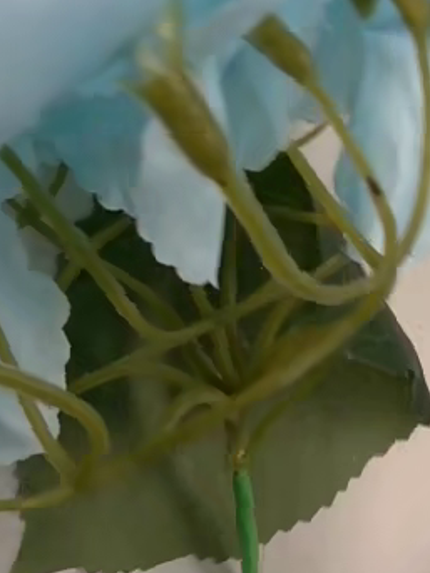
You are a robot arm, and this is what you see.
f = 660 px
<question>Which one's nearer, point (136,415) or point (422,331)?
(A) point (422,331)
(B) point (136,415)</question>
<answer>B</answer>
<question>Which one's nearer, point (196,453) or point (420,338)?
(A) point (196,453)
(B) point (420,338)</question>
<answer>A</answer>
<question>Which one's nearer, point (15,466) or point (348,410)?
(A) point (15,466)
(B) point (348,410)</question>
<answer>A</answer>
<question>Estimate the camera's range to point (37,565).
(A) 7 centimetres
(B) 12 centimetres</question>
<answer>B</answer>
<question>How far are point (196,453) and point (37,565) from each other?
(A) 4 centimetres
(B) 2 centimetres
(C) 7 centimetres
(D) 14 centimetres</question>
<answer>A</answer>
<question>Report the point-to-point distance between point (422,331) and point (15,466).
(A) 4 centimetres
(B) 10 centimetres
(C) 6 centimetres
(D) 2 centimetres</question>
<answer>B</answer>
